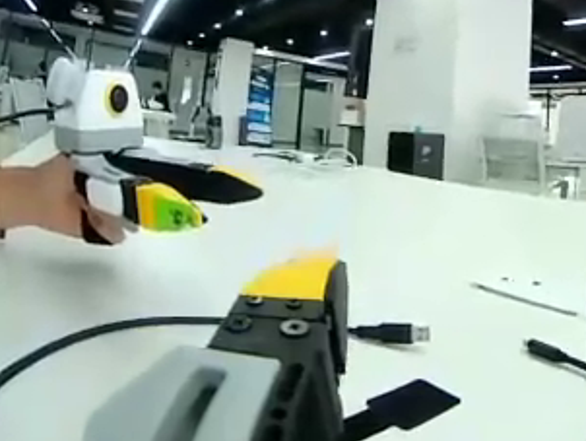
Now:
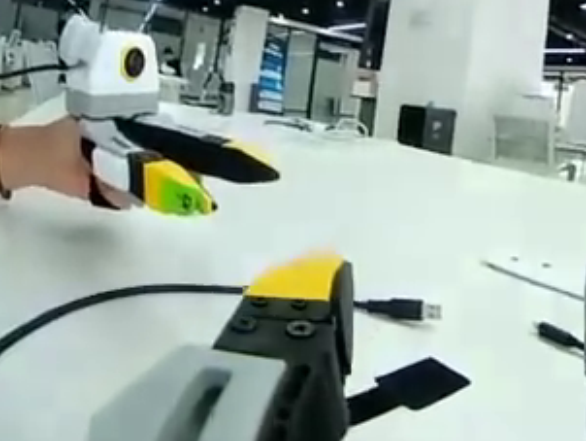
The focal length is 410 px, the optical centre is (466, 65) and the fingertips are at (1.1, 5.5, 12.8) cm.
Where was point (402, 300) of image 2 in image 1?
[391, 324]
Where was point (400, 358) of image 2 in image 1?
[390, 380]
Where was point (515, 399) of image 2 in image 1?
[506, 414]
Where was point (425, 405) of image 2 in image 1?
[416, 424]
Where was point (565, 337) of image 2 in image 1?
[555, 352]
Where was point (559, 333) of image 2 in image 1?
[549, 349]
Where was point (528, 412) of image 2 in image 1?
[518, 427]
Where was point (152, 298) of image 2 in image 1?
[150, 330]
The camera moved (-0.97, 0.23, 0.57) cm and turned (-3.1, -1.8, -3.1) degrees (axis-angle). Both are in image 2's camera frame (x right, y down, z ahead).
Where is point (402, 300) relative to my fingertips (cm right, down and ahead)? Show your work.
In image 1: (391, 324)
Lens distortion: too large to triangulate
Depth by eye ≈ 24.7 cm
Right of the camera ≈ -4.4 cm
Down from the camera ≈ 16.2 cm
Offset = (right, down, depth) - fingertips = (-4.4, 16.2, 24.7) - (1.1, 5.5, 12.8) = (-5.5, 10.7, 11.9) cm
Is that point where the fingertips would close? no
